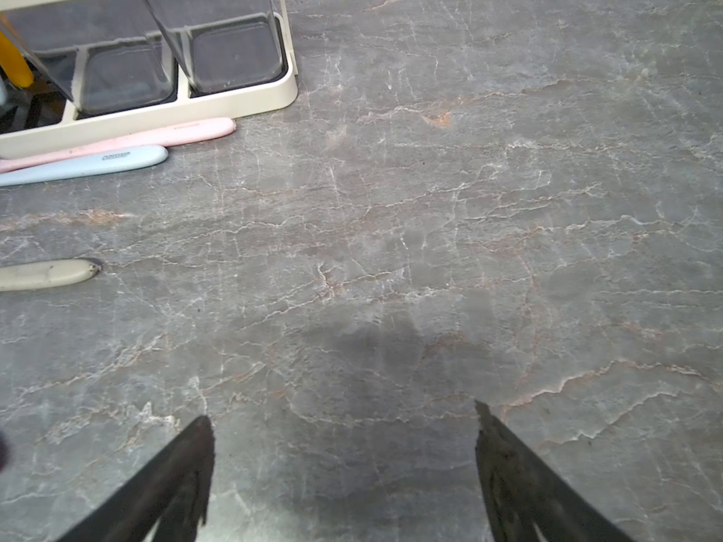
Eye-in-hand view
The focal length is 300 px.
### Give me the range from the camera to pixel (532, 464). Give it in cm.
7.7 cm

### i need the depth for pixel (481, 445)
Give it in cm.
9.7 cm

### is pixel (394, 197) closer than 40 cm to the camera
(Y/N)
Y

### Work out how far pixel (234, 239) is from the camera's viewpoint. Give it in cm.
18.6 cm

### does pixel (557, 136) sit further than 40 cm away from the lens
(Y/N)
N

